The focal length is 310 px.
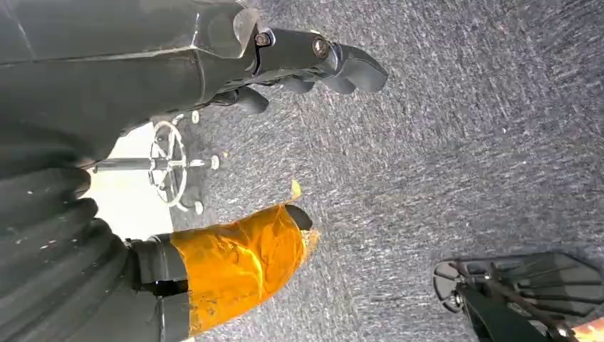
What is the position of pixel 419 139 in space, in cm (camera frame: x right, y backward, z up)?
(23.3, -60.9, 6.7)

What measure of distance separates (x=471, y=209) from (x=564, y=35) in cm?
30.6

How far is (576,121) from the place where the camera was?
1.521 ft

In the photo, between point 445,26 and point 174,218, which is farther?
point 174,218

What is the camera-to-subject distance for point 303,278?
80.7 cm

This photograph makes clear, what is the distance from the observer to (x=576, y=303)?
462 mm

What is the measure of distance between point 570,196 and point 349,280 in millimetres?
448

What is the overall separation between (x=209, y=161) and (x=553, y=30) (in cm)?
89.1

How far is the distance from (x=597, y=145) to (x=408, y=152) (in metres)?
0.28

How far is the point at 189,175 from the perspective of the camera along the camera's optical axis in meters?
1.03

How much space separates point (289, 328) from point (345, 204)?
1.312ft

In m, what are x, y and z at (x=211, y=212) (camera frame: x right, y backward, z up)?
(-0.297, -1.032, -0.132)

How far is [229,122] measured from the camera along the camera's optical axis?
3.141 ft

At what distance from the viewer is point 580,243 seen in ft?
1.53

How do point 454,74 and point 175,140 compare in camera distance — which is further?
point 175,140

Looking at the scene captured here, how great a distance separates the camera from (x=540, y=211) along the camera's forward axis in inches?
19.50

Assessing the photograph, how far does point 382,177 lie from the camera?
660 mm

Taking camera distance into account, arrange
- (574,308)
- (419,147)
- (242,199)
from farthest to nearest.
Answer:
(242,199) > (419,147) > (574,308)

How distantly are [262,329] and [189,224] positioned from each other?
44.9 centimetres

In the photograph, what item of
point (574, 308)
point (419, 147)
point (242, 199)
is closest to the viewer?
point (574, 308)

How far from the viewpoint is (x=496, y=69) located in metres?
0.52

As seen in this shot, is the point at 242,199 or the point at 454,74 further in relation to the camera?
the point at 242,199

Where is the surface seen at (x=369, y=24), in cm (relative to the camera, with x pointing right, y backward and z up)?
(14.6, -65.7, 31.7)
